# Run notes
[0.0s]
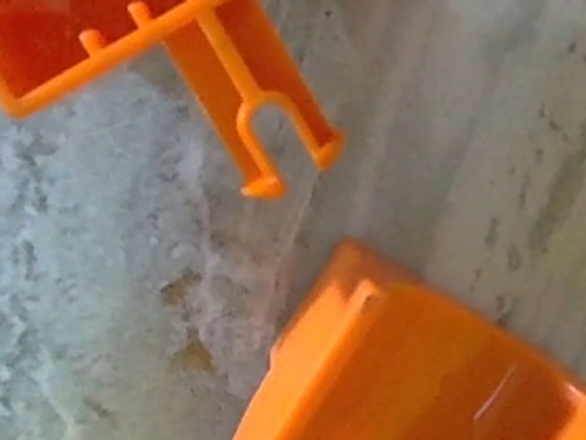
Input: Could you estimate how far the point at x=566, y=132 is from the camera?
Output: 87 millimetres.
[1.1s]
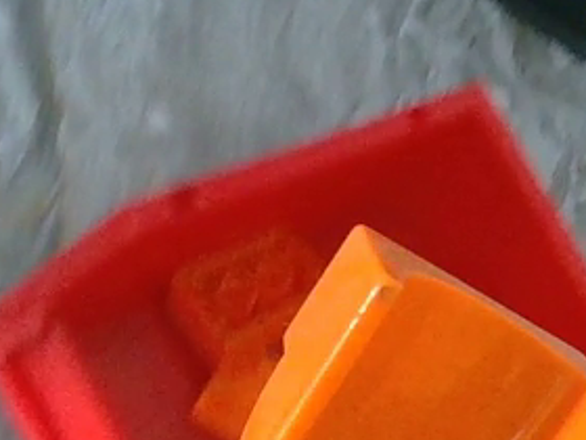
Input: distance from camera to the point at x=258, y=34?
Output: 362 millimetres.
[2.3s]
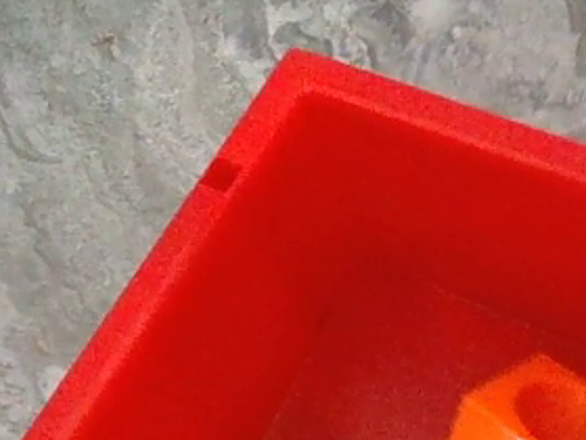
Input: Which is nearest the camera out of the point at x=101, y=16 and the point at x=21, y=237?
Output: The point at x=21, y=237.
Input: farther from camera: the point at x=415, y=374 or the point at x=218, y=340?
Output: The point at x=415, y=374.
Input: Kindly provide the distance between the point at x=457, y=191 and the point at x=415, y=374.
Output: 63 millimetres.
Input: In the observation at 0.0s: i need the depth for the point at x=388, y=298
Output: 76 millimetres.
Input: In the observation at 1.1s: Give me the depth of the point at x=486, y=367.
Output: 84 millimetres.
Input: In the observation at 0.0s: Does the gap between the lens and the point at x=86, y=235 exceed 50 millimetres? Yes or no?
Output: Yes.
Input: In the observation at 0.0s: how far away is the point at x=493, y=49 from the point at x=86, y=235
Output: 46 millimetres.
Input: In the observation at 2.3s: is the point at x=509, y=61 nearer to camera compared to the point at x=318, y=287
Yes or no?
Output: No.
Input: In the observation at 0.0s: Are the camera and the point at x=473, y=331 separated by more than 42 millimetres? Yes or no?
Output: Yes.
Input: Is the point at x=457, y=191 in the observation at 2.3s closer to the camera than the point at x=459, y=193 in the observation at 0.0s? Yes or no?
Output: No.
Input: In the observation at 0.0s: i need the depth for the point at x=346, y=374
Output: 77 millimetres.
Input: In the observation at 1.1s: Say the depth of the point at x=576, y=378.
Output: 84 millimetres.
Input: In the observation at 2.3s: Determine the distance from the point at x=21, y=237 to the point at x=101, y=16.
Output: 94 millimetres.
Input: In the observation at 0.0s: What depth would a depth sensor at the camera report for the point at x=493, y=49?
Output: 85 millimetres.
